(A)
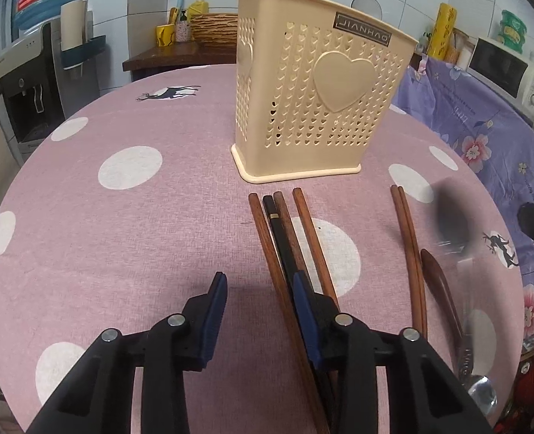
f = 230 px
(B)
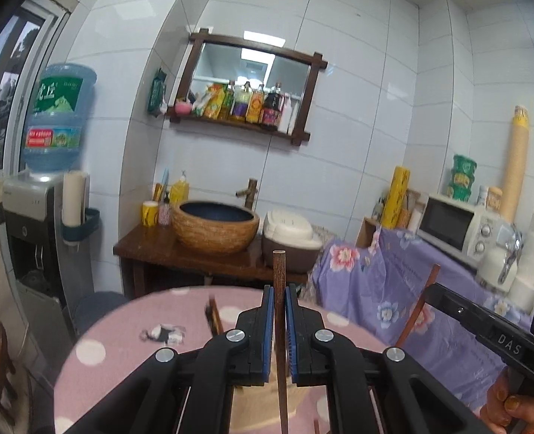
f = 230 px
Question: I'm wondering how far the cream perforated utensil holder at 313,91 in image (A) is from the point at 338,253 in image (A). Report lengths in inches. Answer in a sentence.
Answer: The point at 338,253 in image (A) and the cream perforated utensil holder at 313,91 in image (A) are 4.6 inches apart.

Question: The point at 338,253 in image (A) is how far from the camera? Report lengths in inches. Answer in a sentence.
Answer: From where the picture was taken, the point at 338,253 in image (A) is about 6.4 inches away.

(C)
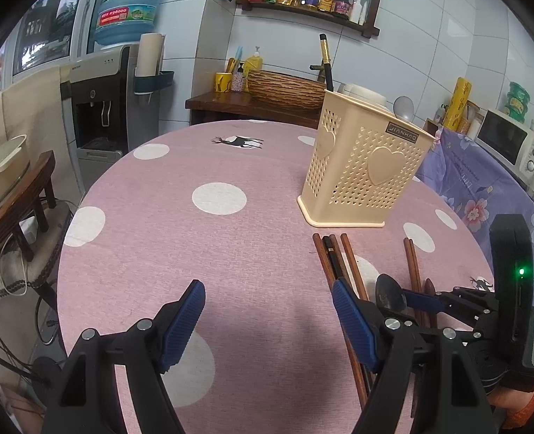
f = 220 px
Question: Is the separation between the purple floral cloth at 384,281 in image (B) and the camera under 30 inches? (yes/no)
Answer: No.

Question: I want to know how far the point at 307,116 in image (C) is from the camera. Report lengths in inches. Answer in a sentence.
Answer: The camera depth at the point at 307,116 in image (C) is 29.3 inches.

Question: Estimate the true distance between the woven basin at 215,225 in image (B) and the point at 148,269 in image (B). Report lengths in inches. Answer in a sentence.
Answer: The Euclidean distance from the woven basin at 215,225 in image (B) to the point at 148,269 in image (B) measures 14.1 inches.

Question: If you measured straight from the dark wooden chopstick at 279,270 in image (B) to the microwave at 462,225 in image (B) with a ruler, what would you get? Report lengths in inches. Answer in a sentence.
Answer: The 3D distance between the dark wooden chopstick at 279,270 in image (B) and the microwave at 462,225 in image (B) comes to 41.3 inches.

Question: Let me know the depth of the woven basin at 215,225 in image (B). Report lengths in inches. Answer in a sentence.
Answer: The woven basin at 215,225 in image (B) has a depth from the camera of 32.0 inches.

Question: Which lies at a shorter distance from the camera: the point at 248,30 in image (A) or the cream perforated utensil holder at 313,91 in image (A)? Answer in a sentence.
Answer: In the depth comparison of the point at 248,30 in image (A) and the cream perforated utensil holder at 313,91 in image (A), the closer one is the point at 248,30 in image (A).

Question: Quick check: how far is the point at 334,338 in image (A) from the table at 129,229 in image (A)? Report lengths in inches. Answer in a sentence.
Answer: The 3D distance between the point at 334,338 in image (A) and the table at 129,229 in image (A) comes to 6.0 inches.

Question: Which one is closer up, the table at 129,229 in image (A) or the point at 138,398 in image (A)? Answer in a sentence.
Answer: In the comparison between the table at 129,229 in image (A) and the point at 138,398 in image (A), the closer to the camera is the point at 138,398 in image (A).

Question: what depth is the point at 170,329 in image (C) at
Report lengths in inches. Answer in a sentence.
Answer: The point at 170,329 in image (C) is at a depth of 2.7 inches.

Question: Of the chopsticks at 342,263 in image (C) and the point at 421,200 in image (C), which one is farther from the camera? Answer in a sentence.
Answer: Of the point at 421,200 in image (C) and the chopsticks at 342,263 in image (C), the camera is farther from the point at 421,200 in image (C).

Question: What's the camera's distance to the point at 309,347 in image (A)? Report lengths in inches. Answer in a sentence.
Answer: From the lens, the point at 309,347 in image (A) is about 2.9 inches away.

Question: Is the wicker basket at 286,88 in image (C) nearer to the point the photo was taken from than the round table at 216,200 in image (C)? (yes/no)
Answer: No.

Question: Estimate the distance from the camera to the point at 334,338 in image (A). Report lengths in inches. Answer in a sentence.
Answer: The distance between the lens and the point at 334,338 in image (A) is 2.8 inches.

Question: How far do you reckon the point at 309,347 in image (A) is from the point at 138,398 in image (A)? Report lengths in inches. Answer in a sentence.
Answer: The distance of the point at 309,347 in image (A) from the point at 138,398 in image (A) is about 3.9 inches.

